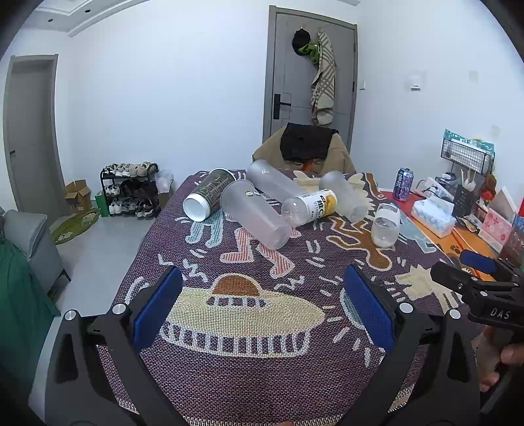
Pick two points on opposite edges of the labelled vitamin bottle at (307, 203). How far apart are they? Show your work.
Real size ≈ 6.0 cm
Edges: (304, 194), (313, 220)
Size in pixels = √((313 - 304)² + (220 - 194)²) = 28 px
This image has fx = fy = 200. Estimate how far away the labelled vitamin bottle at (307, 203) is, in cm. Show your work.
Distance = focal length × real size / size in pixels = 200 × 6.0 / 28 = 42.9 cm
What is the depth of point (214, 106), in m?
1.595
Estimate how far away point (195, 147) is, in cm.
175.4
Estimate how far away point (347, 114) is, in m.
1.703
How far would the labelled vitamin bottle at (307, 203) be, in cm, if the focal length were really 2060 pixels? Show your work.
Distance = focal length × real size / size in pixels = 2060 × 6.0 / 28 = 441.4 cm
